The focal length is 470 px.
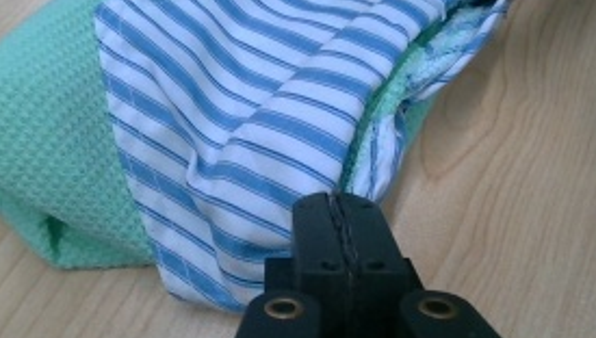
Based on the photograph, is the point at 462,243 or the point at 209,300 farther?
the point at 462,243

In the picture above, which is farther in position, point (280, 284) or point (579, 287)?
point (579, 287)

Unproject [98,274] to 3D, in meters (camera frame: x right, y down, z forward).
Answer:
(-0.057, 0.030, 0.130)

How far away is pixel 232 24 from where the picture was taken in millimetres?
147

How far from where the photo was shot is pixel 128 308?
125 millimetres

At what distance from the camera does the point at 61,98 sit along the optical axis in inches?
4.83

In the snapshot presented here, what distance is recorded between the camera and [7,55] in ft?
0.404

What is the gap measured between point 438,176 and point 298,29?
0.063m

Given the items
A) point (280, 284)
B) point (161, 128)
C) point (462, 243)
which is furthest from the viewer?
point (462, 243)

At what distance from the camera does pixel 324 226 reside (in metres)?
0.089

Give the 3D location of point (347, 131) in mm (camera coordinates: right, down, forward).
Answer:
(11, -8, 108)

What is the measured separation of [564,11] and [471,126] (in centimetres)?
6.0

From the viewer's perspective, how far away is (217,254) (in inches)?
4.13

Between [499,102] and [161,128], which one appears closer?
[161,128]

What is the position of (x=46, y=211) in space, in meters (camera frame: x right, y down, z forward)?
(-0.067, 0.011, 0.122)

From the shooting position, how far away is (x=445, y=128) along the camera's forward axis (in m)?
0.149

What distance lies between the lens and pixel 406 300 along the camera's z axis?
0.073 meters

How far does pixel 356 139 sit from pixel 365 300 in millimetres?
49

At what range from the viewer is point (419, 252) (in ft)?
0.428

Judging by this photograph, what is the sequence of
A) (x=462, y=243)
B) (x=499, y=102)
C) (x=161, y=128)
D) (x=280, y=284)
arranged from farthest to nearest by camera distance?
(x=499, y=102) > (x=462, y=243) > (x=161, y=128) > (x=280, y=284)

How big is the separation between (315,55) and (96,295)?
89 millimetres

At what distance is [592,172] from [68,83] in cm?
14.9
